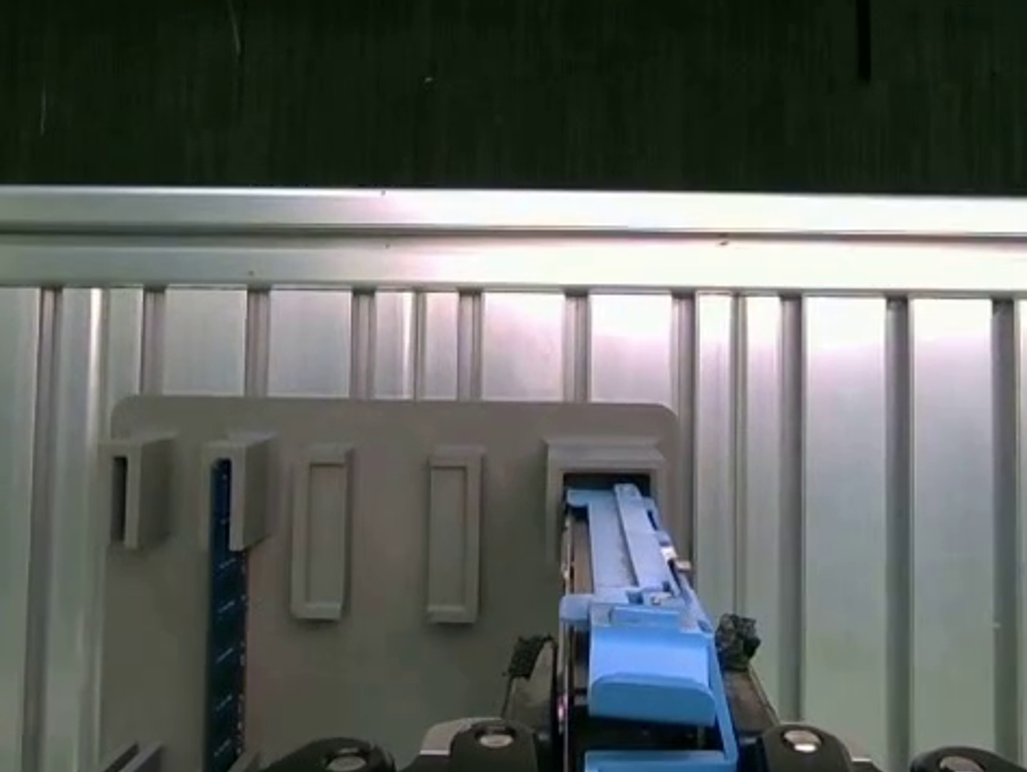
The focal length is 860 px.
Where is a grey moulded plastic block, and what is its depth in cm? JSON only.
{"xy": [456, 467], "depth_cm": 30.0}
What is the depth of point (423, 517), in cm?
30.3
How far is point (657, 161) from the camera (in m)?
1.113
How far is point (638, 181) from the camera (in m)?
1.114
